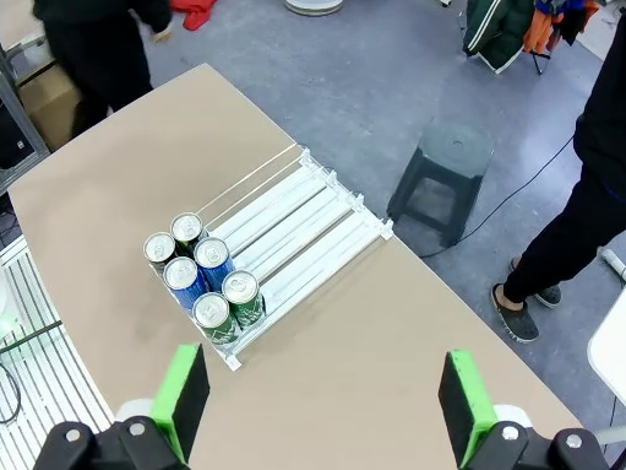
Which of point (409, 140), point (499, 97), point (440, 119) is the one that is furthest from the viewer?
point (499, 97)

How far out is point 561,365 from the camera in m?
1.572

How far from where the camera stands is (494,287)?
1.701 m

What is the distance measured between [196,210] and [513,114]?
1.994m

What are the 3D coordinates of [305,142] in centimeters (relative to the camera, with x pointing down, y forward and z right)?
(-44.0, 207.7, -3.6)

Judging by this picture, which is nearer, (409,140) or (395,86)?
(409,140)

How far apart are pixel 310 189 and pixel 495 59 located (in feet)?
6.407

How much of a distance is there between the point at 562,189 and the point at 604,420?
1134 mm

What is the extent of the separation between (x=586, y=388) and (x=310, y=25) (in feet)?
8.036

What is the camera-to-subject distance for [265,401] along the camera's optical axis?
67.0cm

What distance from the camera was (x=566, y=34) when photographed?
1.940 m

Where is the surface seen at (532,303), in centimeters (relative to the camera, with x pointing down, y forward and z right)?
(29.3, 170.6, 93.6)

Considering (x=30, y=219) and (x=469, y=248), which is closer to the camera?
(x=30, y=219)

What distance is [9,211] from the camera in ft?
6.023

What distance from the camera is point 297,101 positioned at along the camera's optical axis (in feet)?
7.219

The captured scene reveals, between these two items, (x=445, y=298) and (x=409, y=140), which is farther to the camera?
(x=409, y=140)

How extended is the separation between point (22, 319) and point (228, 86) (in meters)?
0.745

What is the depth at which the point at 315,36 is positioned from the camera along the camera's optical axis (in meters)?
2.444

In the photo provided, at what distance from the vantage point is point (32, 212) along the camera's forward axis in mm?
844

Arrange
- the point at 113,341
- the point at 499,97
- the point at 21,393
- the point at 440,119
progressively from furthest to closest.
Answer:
the point at 499,97
the point at 440,119
the point at 21,393
the point at 113,341

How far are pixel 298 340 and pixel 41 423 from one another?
597 mm

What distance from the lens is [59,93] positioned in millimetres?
1732

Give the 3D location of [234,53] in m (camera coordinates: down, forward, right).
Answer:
(-1.041, 2.358, -0.452)
